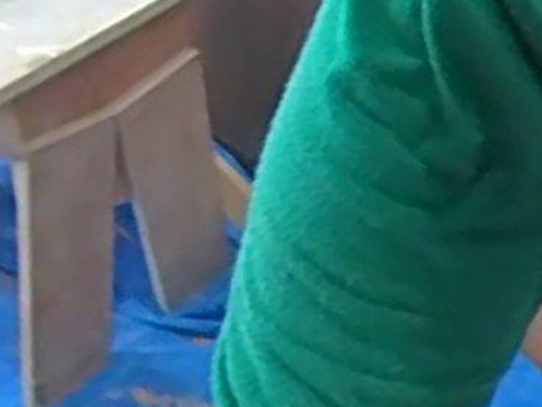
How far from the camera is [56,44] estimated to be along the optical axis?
113.3 centimetres

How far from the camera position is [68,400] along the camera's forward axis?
1.426 metres

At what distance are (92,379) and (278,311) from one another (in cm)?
114.5

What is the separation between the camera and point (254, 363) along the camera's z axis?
0.362 m

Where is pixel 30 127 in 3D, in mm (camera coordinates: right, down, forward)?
(-261, -82, 1158)

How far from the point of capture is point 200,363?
1.443m

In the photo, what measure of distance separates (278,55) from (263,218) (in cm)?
129.7

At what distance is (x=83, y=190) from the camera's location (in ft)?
4.307

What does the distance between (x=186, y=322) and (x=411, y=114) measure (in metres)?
1.194

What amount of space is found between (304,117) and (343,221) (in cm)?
3.5

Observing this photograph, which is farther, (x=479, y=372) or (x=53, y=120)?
(x=53, y=120)

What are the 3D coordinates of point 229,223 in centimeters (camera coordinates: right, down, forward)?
(-6.0, 2.9, 158.0)

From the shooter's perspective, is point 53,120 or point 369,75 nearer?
point 369,75

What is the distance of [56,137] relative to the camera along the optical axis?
47.51 inches

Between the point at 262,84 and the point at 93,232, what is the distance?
16.40 inches

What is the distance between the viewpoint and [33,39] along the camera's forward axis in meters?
1.133

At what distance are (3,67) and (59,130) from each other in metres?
0.139

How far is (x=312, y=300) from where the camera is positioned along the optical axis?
34.4 centimetres

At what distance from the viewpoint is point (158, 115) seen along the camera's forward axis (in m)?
1.352

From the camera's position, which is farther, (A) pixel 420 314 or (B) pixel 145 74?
(B) pixel 145 74

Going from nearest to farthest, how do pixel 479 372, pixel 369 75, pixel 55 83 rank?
pixel 369 75 → pixel 479 372 → pixel 55 83

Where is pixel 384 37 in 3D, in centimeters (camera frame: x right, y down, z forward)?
(3.4, -4.9, 32.2)

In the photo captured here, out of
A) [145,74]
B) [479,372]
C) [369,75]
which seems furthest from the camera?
[145,74]
